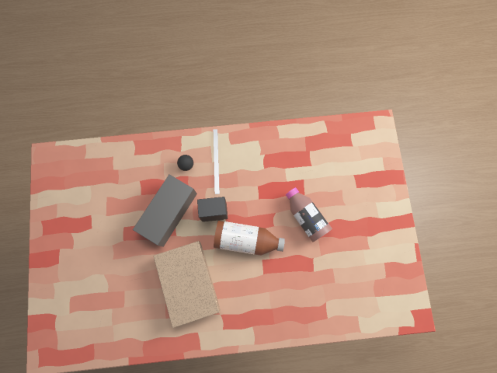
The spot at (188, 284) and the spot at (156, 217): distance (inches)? 6.4
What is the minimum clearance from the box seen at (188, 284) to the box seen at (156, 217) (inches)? 0.6
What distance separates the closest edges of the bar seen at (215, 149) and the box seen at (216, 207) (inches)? 0.9
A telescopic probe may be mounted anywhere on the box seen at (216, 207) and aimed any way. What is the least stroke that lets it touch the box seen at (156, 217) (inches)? 0.9
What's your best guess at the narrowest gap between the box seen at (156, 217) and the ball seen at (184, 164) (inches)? 1.1
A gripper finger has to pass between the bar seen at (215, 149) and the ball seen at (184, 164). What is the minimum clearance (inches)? 2.0
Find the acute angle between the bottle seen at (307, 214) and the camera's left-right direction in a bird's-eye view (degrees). 56
